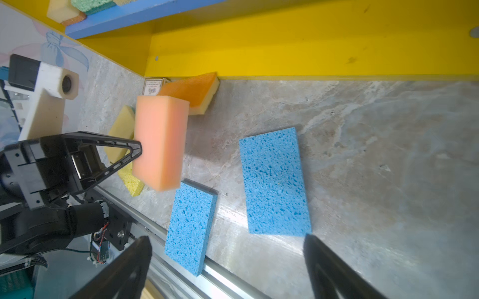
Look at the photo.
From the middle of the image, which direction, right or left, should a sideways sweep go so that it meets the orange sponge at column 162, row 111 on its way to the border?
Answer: Left
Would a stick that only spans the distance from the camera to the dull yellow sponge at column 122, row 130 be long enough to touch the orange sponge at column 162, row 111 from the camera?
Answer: Yes
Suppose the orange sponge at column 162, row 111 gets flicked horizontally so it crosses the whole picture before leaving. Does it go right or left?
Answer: Right
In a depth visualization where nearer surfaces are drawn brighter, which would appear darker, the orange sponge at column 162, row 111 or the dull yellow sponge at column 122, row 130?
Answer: The dull yellow sponge
